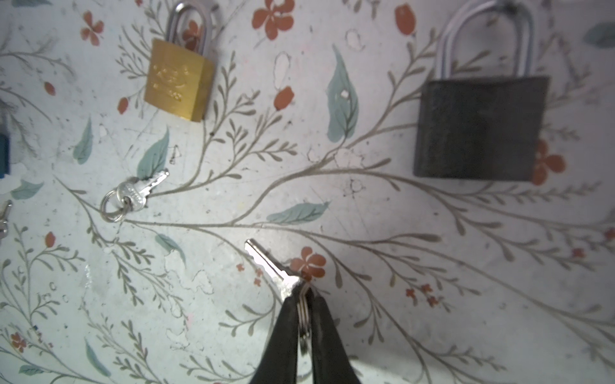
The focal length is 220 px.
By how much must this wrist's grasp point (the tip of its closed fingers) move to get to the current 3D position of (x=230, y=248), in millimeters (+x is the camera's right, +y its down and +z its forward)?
(-35, -23, 9)

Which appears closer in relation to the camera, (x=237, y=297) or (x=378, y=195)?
(x=378, y=195)

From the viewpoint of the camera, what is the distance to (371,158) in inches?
3.26

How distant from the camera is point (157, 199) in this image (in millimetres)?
109

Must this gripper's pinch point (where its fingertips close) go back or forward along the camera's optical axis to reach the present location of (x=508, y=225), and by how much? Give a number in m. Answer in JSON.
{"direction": "back", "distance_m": 0.019}

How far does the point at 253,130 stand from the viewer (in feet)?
0.302

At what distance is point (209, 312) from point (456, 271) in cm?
11.6

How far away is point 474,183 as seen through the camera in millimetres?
76

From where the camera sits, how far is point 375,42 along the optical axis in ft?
0.251

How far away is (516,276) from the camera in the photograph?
7.7cm

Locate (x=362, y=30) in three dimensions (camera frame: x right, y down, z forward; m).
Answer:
(0.020, -0.053, 0.077)

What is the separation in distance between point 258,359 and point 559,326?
0.125 metres

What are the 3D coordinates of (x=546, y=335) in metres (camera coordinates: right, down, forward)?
(0.087, 0.050, 0.078)

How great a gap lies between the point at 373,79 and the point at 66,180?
170 mm

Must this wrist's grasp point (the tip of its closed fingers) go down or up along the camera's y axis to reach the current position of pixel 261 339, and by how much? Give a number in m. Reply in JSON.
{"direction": "down", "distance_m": 0.021}

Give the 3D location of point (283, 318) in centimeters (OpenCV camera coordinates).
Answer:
(-0.8, 4.5, 7.9)

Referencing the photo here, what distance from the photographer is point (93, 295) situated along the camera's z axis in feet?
0.431

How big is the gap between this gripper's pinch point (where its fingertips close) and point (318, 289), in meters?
0.010

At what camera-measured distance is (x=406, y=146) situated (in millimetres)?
80

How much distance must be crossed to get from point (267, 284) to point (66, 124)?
0.135 meters

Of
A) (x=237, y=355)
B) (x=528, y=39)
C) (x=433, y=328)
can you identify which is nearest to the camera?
(x=528, y=39)

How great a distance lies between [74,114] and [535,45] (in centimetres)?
19.7

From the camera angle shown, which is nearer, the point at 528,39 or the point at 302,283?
the point at 528,39

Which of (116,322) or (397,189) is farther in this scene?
(116,322)

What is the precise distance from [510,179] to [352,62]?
0.062 m

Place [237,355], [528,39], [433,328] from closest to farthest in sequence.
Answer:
[528,39]
[433,328]
[237,355]

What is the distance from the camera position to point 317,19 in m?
0.080
